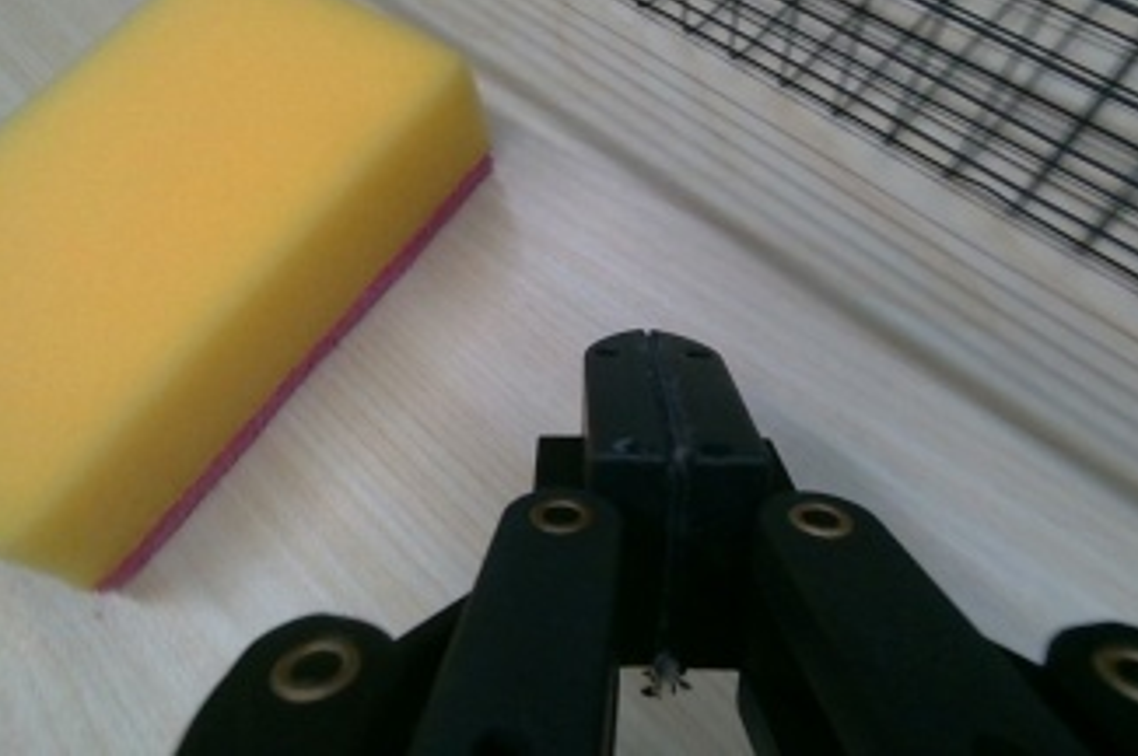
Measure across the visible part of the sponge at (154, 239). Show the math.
Real span ≈ 7.3 cm
Edge pixels: (19, 117), (304, 375)
Apparent span = sqrt((304 - 19)^2 + (375 - 117)^2) = 384 px
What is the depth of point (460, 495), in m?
0.134
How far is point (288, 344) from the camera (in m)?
0.137
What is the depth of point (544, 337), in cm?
14.5
